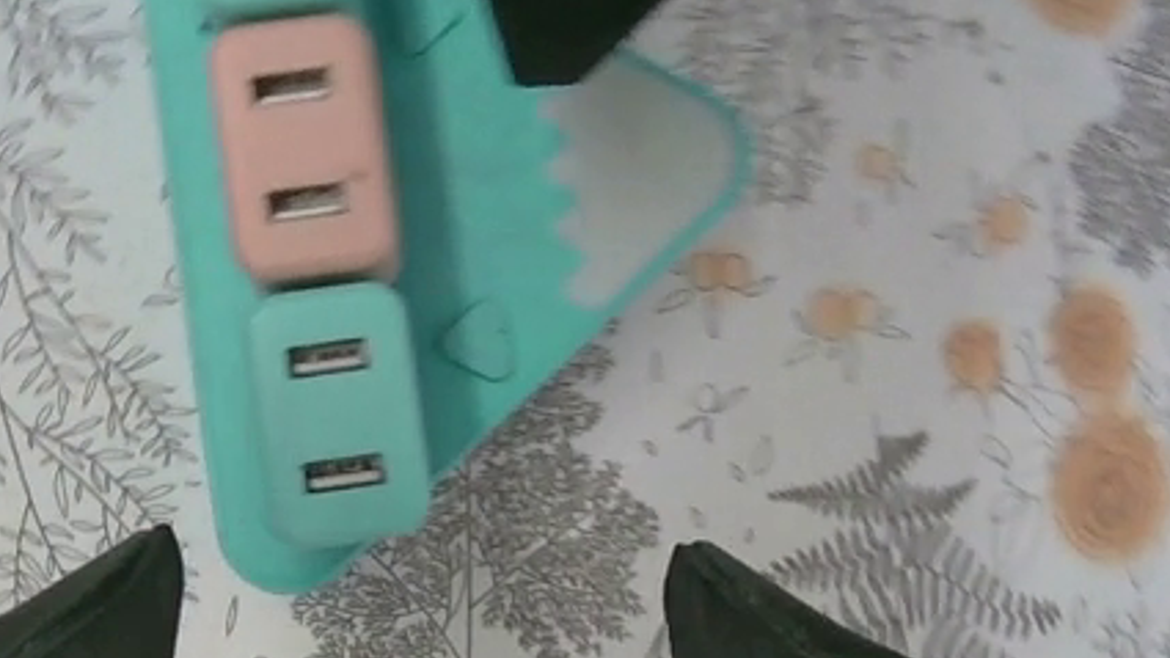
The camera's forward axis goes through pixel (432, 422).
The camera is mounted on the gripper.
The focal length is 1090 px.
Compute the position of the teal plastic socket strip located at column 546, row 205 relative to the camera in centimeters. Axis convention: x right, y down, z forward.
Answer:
(2.3, -4.4, 21.8)
